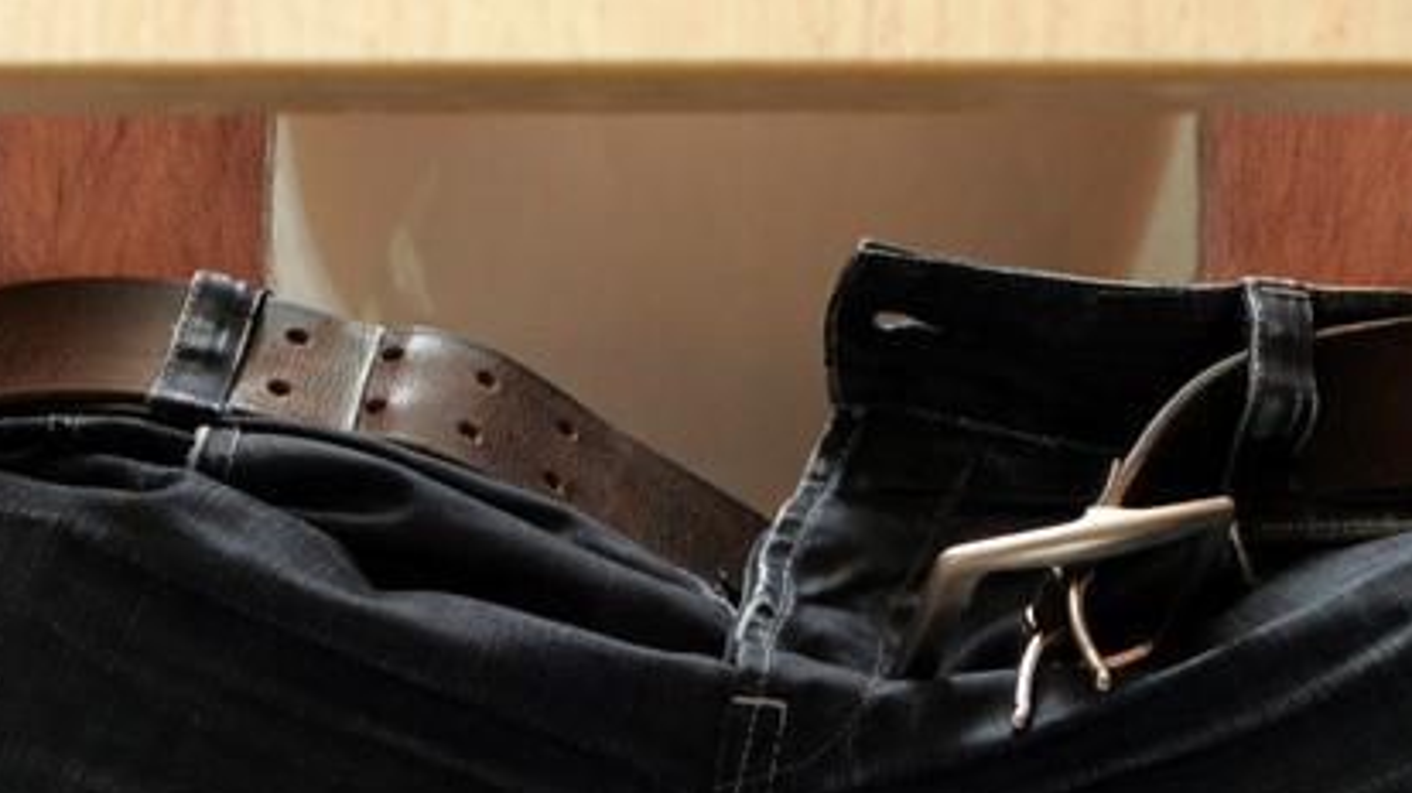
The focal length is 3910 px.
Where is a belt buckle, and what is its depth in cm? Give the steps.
Position in the image: (1061, 579)
Endpoints: (900, 661), (1229, 497)
Size in the image = √((1229 - 900)² + (661 - 497)²) = 368 px
Real size ≈ 10.0 cm
Distance = focal length · real size / size in the image = 3910 · 10.0 / 368 = 106.2 cm
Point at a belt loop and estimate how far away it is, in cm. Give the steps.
Position in the image: (1273, 387)
Endpoints: (1266, 490), (1283, 281)
Size in the image = √((1283 - 1266)² + (490 - 281)²) = 210 px
Real size ≈ 6.0 cm
Distance = focal length · real size / size in the image = 3910 · 6.0 / 210 = 111.7 cm
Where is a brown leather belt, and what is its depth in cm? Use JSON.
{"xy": [545, 439], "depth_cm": 119.8}
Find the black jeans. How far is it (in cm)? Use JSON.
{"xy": [699, 719], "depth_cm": 114.6}
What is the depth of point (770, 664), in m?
1.151
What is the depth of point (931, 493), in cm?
118.8
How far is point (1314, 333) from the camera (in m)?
1.143
